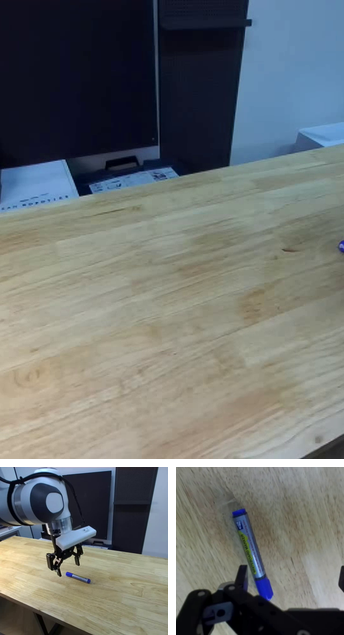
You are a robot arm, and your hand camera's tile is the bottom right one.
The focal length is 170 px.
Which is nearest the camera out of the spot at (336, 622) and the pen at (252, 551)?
spot at (336, 622)
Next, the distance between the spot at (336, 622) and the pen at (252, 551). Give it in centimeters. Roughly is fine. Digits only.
14
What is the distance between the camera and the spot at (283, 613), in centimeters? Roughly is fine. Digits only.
8
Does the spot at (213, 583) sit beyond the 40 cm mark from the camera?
No.
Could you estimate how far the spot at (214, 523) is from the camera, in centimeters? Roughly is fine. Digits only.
23
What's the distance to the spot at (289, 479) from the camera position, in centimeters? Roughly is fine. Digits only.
21
